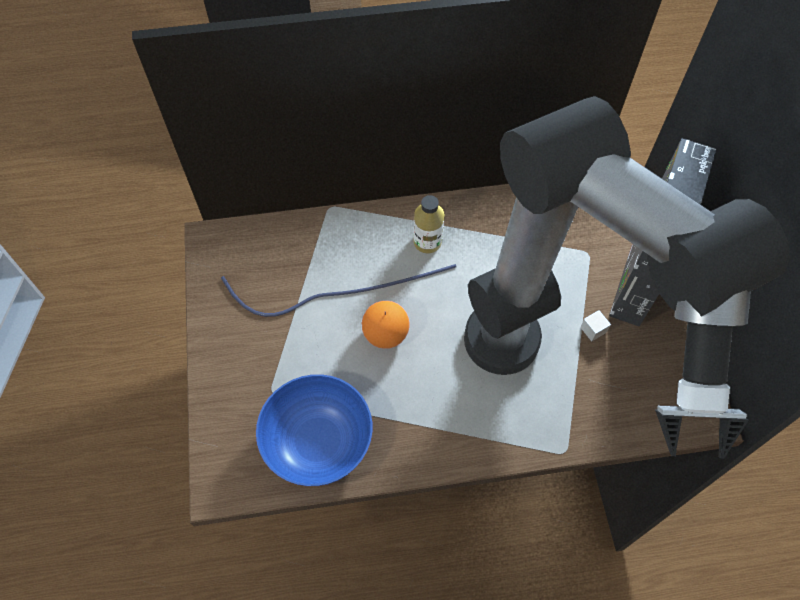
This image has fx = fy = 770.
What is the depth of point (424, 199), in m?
1.360
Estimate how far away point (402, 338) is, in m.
1.323
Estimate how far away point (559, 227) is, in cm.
96.5
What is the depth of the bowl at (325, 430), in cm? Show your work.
Physical size ≈ 18.4 cm
Edges: (256, 430), (371, 430)
Size in the image = 371 − 256 = 115 px
Depth = focal length × physical size / size in the image = 770 × 18.4 / 115 = 123.2 cm
